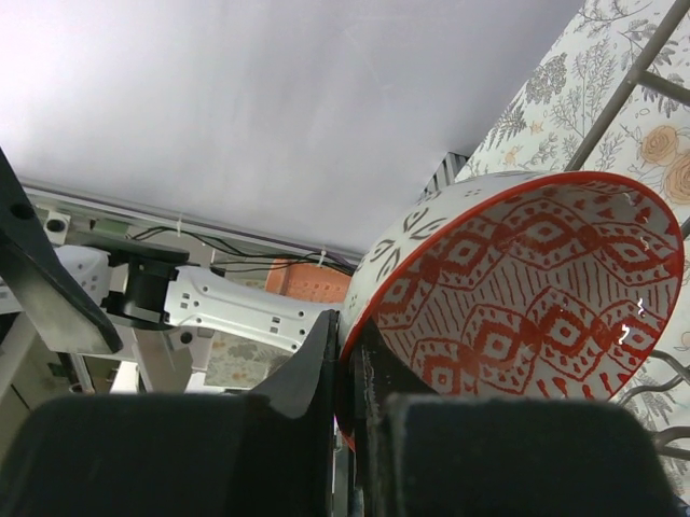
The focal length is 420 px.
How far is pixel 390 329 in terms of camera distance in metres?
0.159

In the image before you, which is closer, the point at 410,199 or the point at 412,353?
the point at 412,353

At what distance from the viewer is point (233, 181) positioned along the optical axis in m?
0.679

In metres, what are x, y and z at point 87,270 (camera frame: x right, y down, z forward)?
(-0.265, 0.007, 0.424)

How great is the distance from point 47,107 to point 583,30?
0.672m

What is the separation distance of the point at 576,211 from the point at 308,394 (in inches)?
4.73

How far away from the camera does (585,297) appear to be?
16.7 cm

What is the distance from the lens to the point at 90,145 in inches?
24.81

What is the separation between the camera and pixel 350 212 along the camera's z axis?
0.732 m

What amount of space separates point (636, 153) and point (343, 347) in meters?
0.323

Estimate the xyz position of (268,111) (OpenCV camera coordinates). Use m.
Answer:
(-0.110, -0.209, 0.578)

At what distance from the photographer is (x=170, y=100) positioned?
569 mm

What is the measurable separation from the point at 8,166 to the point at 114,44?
41.5 centimetres

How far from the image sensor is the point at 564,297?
16.9 cm

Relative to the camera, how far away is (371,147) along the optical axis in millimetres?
622

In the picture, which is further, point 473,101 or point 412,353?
point 473,101

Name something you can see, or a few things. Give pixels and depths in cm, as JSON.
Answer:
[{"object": "red-diamond bowl", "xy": [518, 285], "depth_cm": 17.1}]

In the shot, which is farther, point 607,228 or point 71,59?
point 71,59
